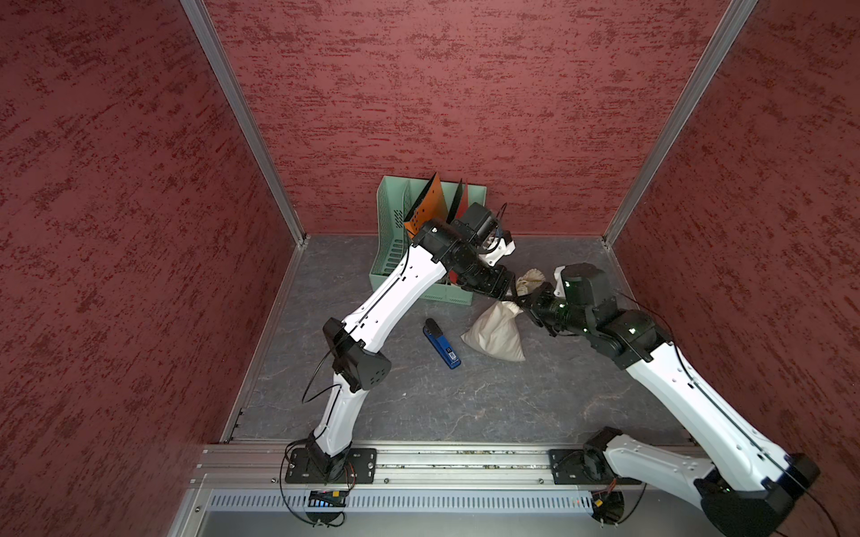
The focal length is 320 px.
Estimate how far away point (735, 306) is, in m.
0.744
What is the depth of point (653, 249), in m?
1.030
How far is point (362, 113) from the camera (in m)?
0.901
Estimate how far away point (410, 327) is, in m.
0.990
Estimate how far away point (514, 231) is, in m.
1.245
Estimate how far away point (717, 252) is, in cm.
79.2
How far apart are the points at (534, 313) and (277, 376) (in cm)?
71.7
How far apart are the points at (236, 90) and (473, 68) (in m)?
0.613
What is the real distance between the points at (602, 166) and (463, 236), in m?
0.748
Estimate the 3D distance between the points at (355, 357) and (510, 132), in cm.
77.5
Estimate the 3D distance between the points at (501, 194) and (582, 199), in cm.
28.6
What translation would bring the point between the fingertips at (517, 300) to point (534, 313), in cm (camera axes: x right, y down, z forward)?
0.8, 1.4, -10.1
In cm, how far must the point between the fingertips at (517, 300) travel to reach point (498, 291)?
10.3
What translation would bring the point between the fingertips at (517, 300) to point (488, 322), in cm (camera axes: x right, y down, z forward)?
-5.3, 6.1, 7.1
